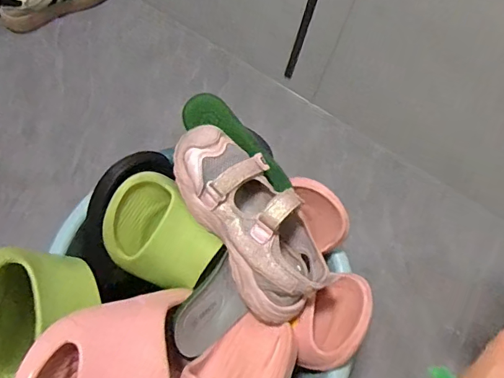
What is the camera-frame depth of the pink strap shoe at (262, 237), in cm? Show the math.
Opposite edges: (191, 128), (301, 313)
Physical size across the view ≈ 23.6 cm
Size in pixels = √((301 − 191)² + (313 − 128)²) = 215 px
Focal length ≈ 460 px
Distance = focal length × physical size / size in pixels = 460 × 23.6 / 215 = 50.5 cm
